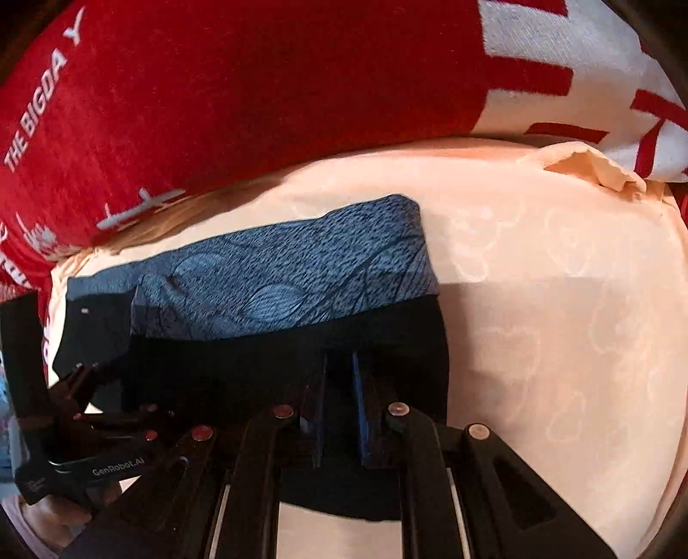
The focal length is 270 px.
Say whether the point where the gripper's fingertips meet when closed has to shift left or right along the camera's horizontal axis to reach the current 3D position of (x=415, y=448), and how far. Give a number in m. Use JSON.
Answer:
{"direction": "right", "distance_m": 0.021}

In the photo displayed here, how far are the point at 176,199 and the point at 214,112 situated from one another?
0.331ft

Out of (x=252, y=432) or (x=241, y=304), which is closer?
(x=252, y=432)

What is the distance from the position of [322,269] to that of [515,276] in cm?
11.6

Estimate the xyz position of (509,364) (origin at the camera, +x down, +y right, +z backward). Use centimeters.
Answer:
(4.3, 10.1, -12.7)

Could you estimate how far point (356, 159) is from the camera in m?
0.17

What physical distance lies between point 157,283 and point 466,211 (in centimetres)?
23.6

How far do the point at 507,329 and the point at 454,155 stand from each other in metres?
0.12

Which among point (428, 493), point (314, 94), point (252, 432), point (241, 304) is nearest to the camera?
point (428, 493)

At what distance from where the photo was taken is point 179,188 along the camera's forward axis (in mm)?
167

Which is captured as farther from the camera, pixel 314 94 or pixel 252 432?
pixel 314 94

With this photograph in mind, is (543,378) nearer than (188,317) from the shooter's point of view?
Yes

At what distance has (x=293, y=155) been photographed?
6.36 inches

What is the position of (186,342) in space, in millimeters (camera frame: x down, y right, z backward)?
(37, -108, -166)

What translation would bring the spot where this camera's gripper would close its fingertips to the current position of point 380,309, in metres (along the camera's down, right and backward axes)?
(-0.027, 0.020, 0.000)

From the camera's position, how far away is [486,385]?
5.09 inches

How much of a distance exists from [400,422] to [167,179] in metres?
0.21

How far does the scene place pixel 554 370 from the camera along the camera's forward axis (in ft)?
0.38

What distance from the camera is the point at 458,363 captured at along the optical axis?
0.14 meters

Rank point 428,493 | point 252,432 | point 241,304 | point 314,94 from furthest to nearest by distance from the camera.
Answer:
point 241,304 → point 314,94 → point 252,432 → point 428,493

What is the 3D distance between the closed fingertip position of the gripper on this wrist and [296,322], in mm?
33

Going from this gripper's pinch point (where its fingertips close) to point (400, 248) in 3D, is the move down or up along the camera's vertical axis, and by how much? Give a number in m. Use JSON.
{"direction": "up", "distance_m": 0.058}

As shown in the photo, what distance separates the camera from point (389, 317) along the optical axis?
12.7 centimetres

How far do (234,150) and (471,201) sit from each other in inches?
6.12

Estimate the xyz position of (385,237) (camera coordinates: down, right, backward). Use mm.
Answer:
(-28, 25, -133)

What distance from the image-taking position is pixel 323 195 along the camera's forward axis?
0.576 ft

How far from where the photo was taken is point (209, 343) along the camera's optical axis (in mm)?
160
